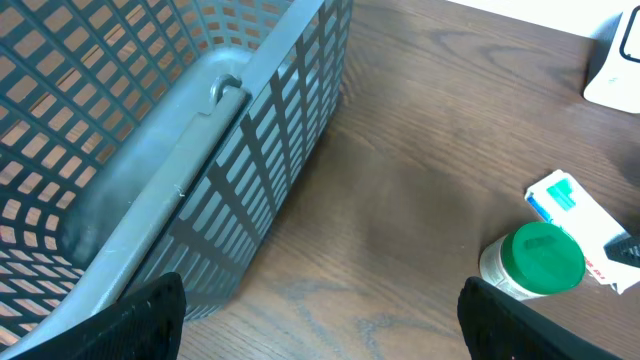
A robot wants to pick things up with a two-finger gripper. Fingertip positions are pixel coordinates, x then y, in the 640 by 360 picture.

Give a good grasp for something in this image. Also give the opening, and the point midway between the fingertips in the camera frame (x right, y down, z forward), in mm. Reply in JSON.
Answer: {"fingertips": [[507, 223], [555, 305]], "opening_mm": 87, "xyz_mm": [210, 83, 326]}

